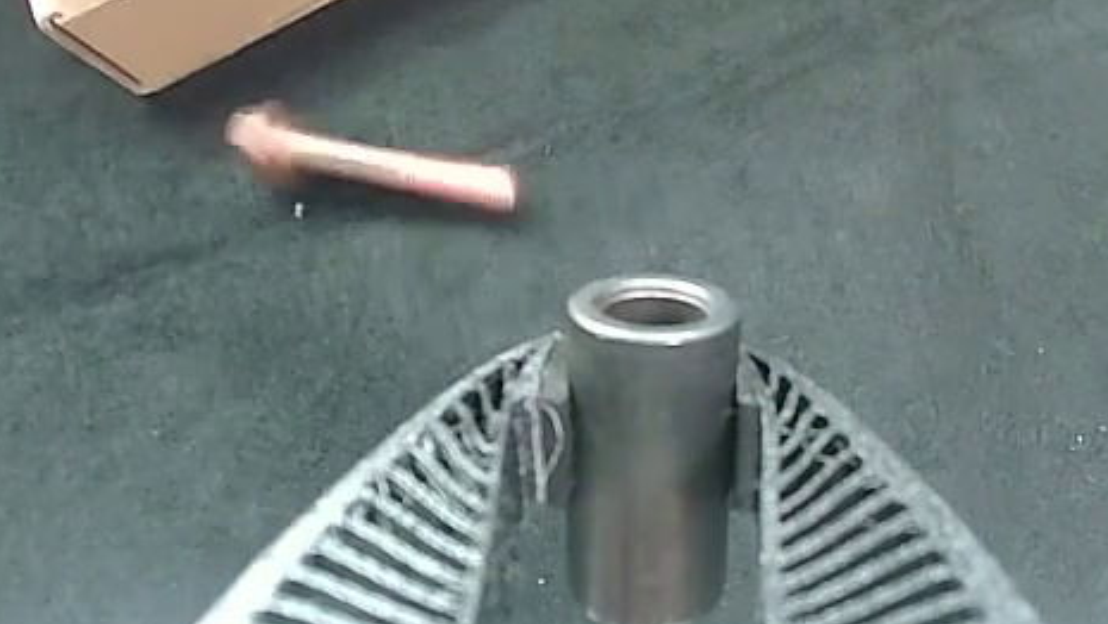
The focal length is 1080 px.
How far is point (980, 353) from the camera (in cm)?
24.4
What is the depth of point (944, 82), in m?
0.272
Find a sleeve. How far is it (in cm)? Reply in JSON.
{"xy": [651, 487], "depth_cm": 12.1}
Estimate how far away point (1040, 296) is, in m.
0.246
